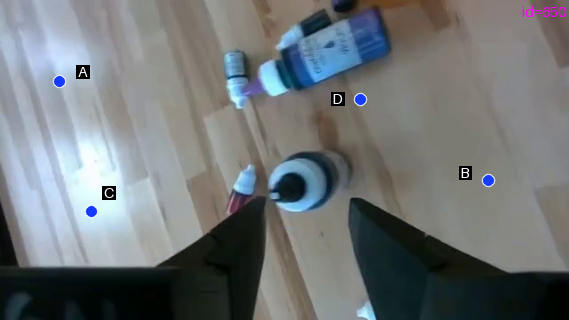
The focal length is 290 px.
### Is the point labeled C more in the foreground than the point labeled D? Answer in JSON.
{"estimate": false}

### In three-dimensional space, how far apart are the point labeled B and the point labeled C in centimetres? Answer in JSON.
{"estimate_cm": 40.1}

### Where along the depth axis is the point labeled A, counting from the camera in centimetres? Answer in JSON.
{"estimate_cm": 34.6}

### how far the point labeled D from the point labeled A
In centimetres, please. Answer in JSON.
{"estimate_cm": 35.8}

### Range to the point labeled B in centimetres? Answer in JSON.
{"estimate_cm": 19.8}

